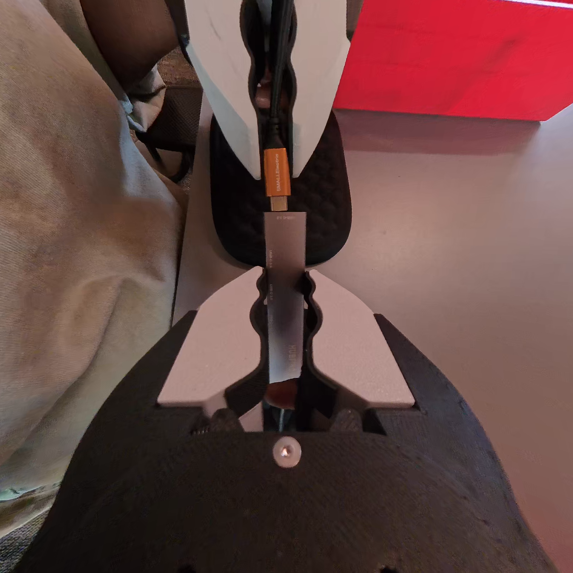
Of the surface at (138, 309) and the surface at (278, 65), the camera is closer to the surface at (278, 65).
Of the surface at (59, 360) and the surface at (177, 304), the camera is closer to the surface at (59, 360).
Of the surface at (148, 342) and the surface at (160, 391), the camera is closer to the surface at (160, 391).
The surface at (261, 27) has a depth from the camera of 122 mm.
